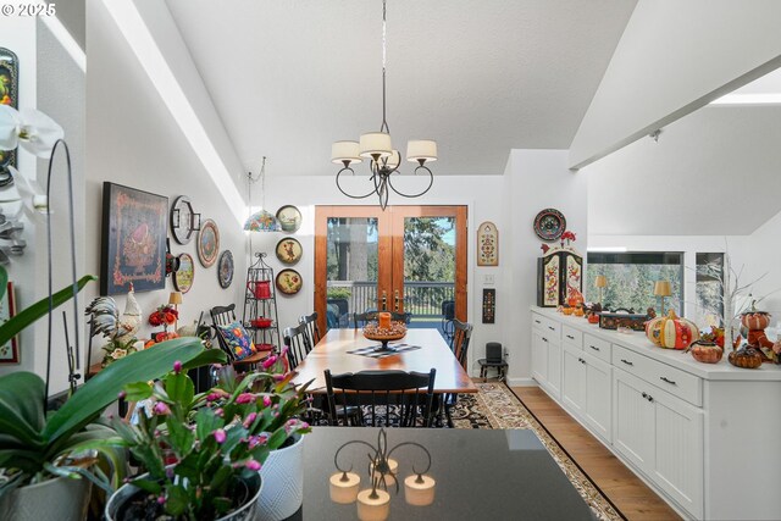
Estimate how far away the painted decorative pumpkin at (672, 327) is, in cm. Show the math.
Edges: (645, 330), (699, 330)
True size ~ 32.1 cm
Apparent size = 699 - 645 = 54 px
Focal length ~ 470 px
Distance = focal length * true size / apparent size = 470 * 32.1 / 54 = 279.4 cm
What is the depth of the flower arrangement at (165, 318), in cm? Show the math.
Edges: (148, 317), (178, 317)
True size ~ 22.9 cm
Apparent size = 178 - 148 = 30 px
Distance = focal length * true size / apparent size = 470 * 22.9 / 30 = 358.8 cm
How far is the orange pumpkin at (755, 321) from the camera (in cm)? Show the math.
Edges: (741, 320), (770, 320)
True size ~ 15.1 cm
Apparent size = 770 - 741 = 29 px
Distance = focal length * true size / apparent size = 470 * 15.1 / 29 = 244.7 cm
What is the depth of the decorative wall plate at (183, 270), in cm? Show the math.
Edges: (187, 253), (181, 293)
True size ~ 34.8 cm
Apparent size = sqrt((187 - 181)**2 + (293 - 253)**2) = 40 px
Distance = focal length * true size / apparent size = 470 * 34.8 / 40 = 408.9 cm
